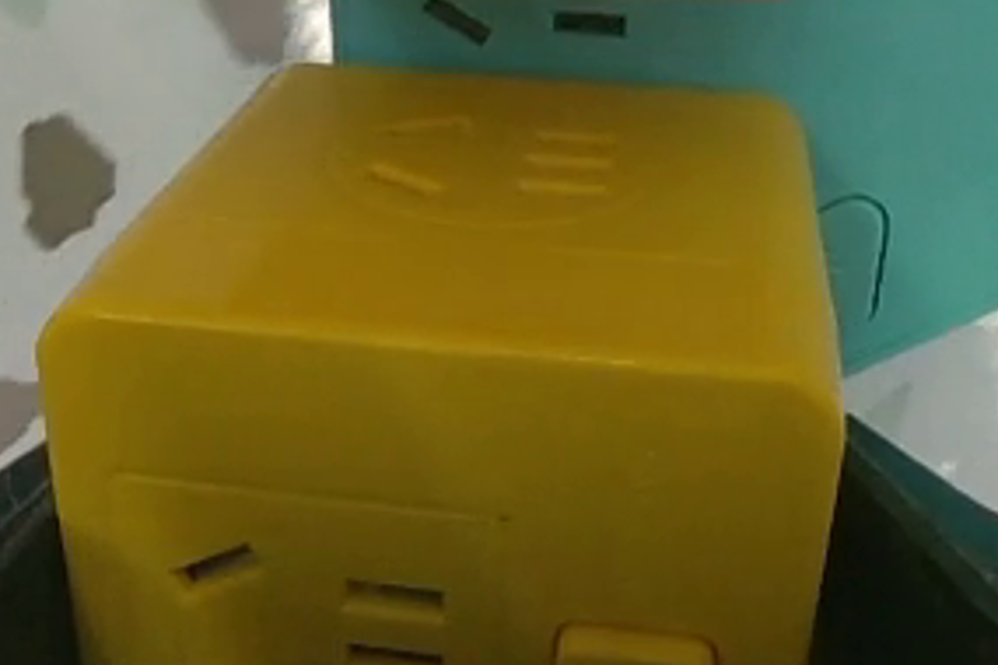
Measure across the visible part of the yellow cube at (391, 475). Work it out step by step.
Actual span ≈ 5.7 cm
Edge pixels: (46, 422), (825, 542)
Apparent span = √((825 - 46)² + (542 - 422)²) = 788 px
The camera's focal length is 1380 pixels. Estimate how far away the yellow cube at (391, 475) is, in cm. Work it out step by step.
Depth = focal length · actual span / apparent span = 1380 · 5.7 / 788 = 10.0 cm
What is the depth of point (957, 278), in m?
0.19
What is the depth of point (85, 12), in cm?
19.4
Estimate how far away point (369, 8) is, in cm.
17.7
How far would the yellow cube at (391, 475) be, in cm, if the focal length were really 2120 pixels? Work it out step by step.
Depth = focal length · actual span / apparent span = 2120 · 5.7 / 788 = 15.3 cm
